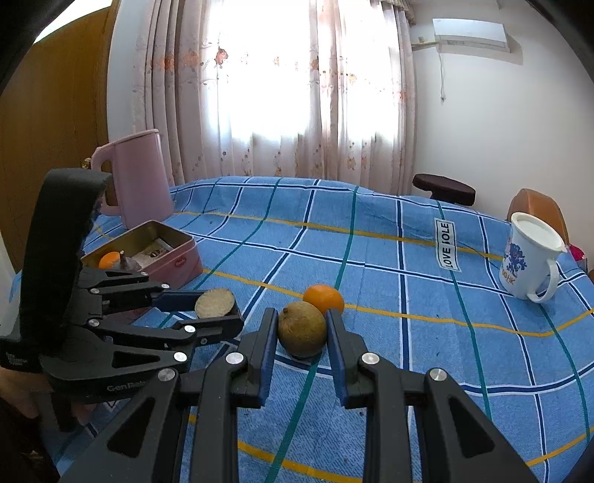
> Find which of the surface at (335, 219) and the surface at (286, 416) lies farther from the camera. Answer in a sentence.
It would be the surface at (335, 219).
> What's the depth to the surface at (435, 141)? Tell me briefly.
About 185.5cm from the camera.
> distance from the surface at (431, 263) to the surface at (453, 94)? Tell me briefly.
Roughly 243.4cm in a straight line.
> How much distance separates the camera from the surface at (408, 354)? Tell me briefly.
Roughly 16.5cm.
